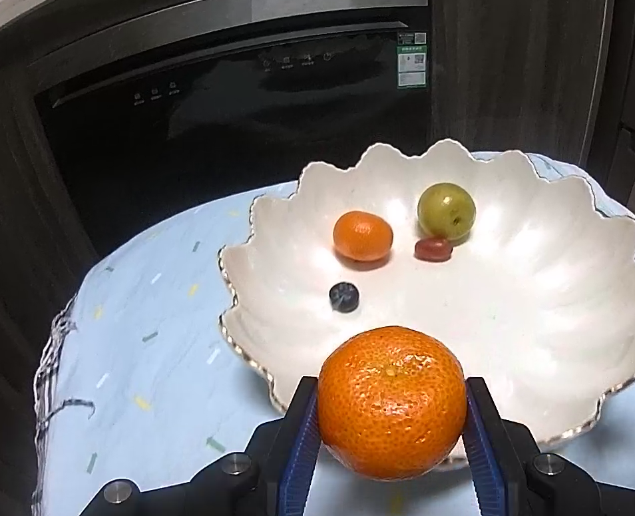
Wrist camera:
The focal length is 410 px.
Find the depth of the point at x=352, y=309. (Unit: cm) Reply in plain English.
The camera is 29.1 cm from the point at x=352, y=309.
Please determine how far apart the point at x=628, y=118 and the point at x=352, y=309 are. (Unit: cm) Reply in plain English.
~61.7 cm
Quick one: depth of the point at x=231, y=273 (cm)? Reply in plain English.
25.2 cm, roughly.
How far is the point at x=231, y=273 away from the point at x=526, y=94 (cm)? Reply in plain English.
About 56.9 cm apart.
Which of the point at x=303, y=16 and the point at x=526, y=94 is at the front, depth-wise? Reply in plain English.
Looks like the point at x=303, y=16.
